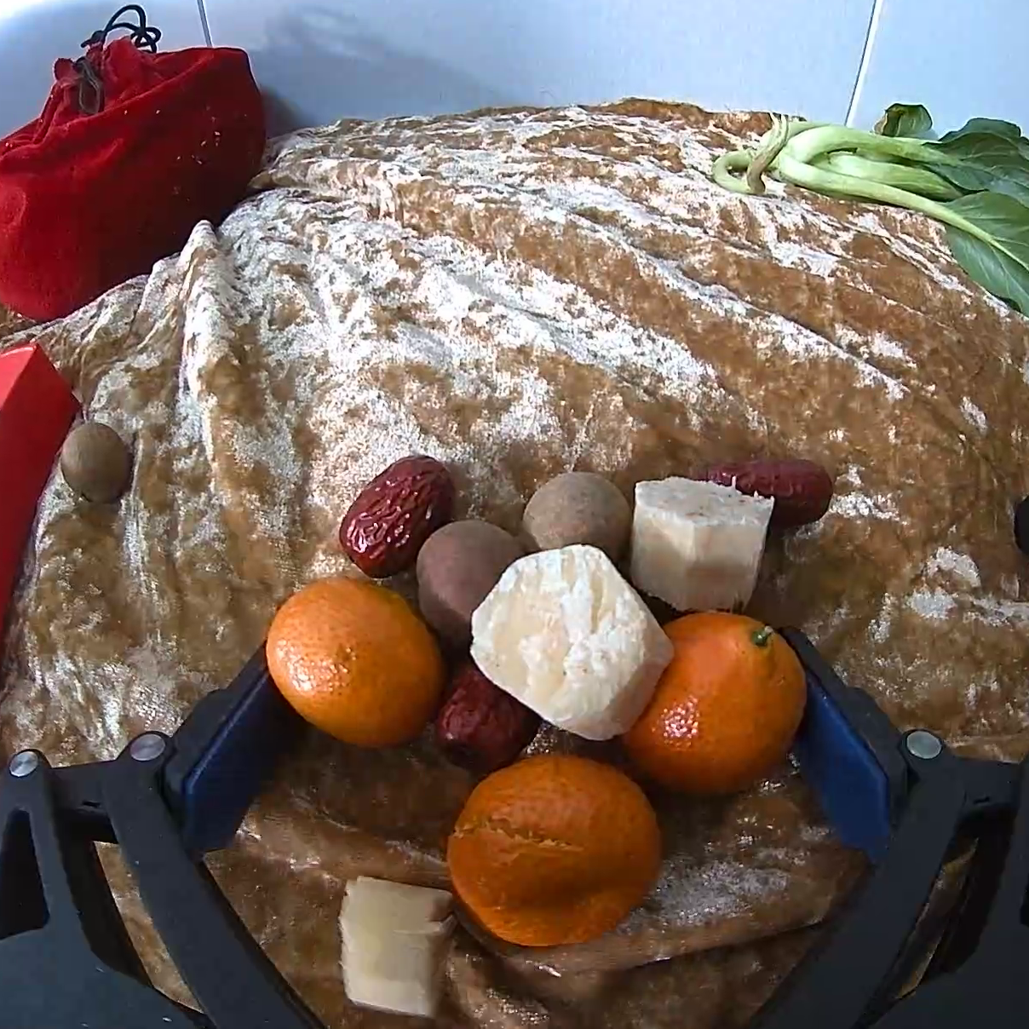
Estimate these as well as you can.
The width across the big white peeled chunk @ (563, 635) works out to 3.1 centimetres.
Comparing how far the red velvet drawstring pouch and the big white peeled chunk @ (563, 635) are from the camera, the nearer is the big white peeled chunk.
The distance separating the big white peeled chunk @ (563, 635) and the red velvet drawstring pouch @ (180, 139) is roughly 23.6 centimetres.
